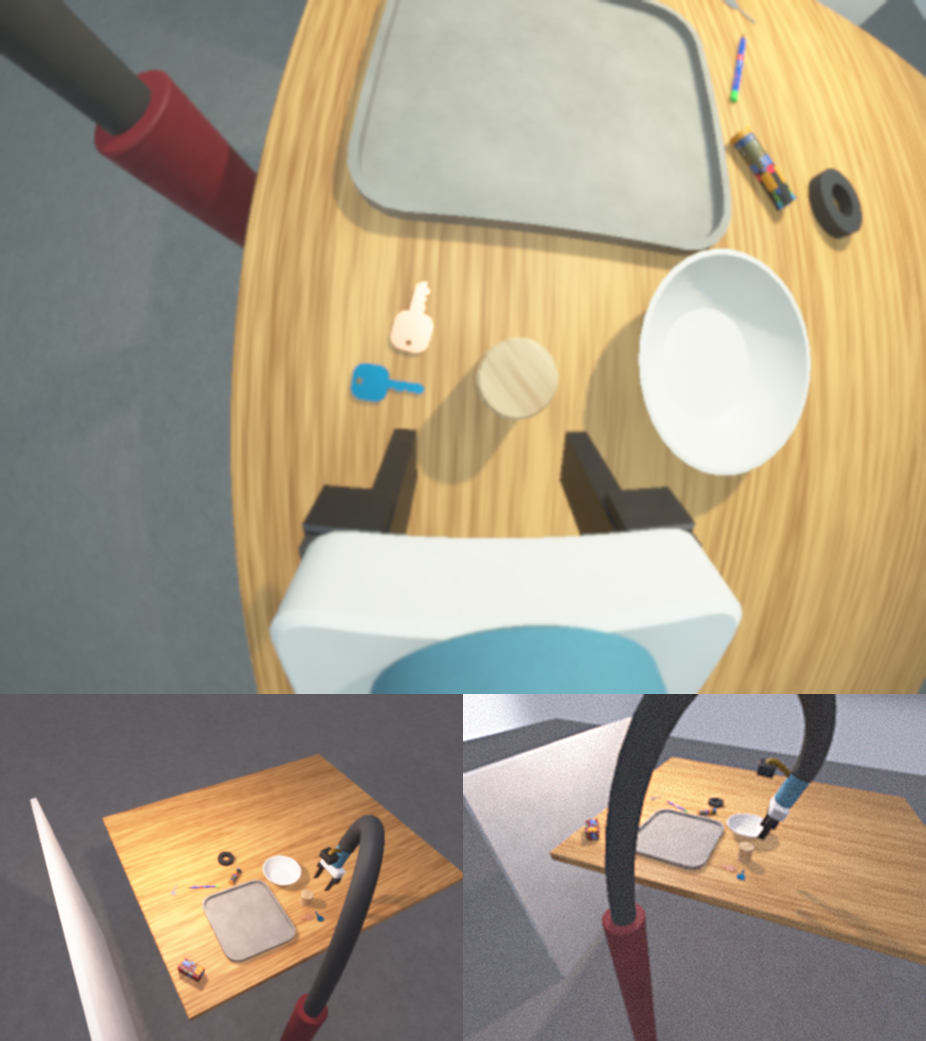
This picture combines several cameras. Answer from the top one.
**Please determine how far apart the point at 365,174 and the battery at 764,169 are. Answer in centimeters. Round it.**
About 30 centimeters, straight-line.

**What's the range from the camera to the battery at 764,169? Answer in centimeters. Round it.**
The depth is 26 centimeters.

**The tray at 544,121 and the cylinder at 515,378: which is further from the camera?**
The more distant is the tray.

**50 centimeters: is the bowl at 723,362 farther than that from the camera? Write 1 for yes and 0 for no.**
0

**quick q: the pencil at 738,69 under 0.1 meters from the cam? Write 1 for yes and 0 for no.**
0

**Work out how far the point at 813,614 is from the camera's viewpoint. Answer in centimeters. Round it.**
It's about 25 centimeters away.

